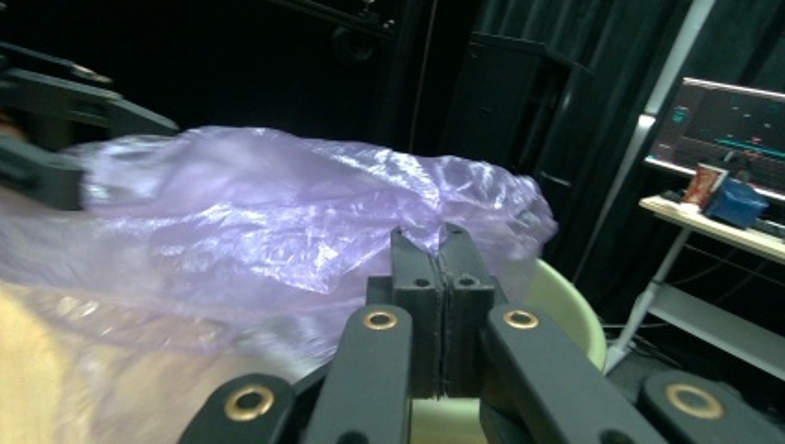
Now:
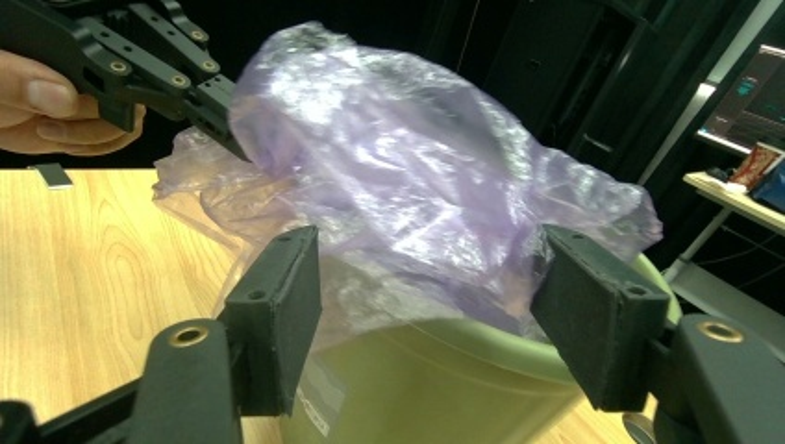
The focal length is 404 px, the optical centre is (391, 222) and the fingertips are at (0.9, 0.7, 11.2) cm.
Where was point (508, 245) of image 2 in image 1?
[365, 291]
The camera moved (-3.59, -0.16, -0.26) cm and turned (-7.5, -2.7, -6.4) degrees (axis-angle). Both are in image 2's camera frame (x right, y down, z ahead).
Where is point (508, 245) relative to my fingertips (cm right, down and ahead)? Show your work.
Same point in image 1: (365, 291)
Lens distortion: small
Without the rotation = (365, 291) rotated by (7.5, 2.7, 6.4) degrees = (380, 235)
Disparity in x = 380 - 508 = -128 px
Pixels from centre = 380 - 391 = -11 px
Depth = (focal length × move right - pixels from centre × move ahead) / disparity = (404 × (-3.59) - (-11) × (-0.26)) / (-128) = (-1450.36 - 2.86) / (-128) = -1453.22 / (-128) = 11.4 cm
Right of the camera = (x - centre x) × depth / focal length = (508 - 391) × 11.4 / 404 = 3.3 cm
Down from the camera = (y - centre y) × depth / focal length = (245 - 222) × 11.4 / 404 = 0.6 cm
Offset = (right, down, depth) - fingertips = (3.3, 0.6, 11.4) - (0.9, 0.7, 11.2) = (2.4, -0.1, 0.2) cm
Between the fingers? maybe
